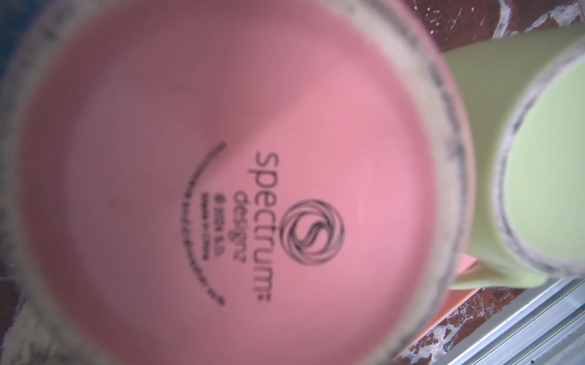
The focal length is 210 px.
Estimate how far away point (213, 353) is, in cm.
4.1
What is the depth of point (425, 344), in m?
0.19
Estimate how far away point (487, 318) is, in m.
0.19
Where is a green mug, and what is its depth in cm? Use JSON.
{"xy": [519, 76], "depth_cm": 4.6}
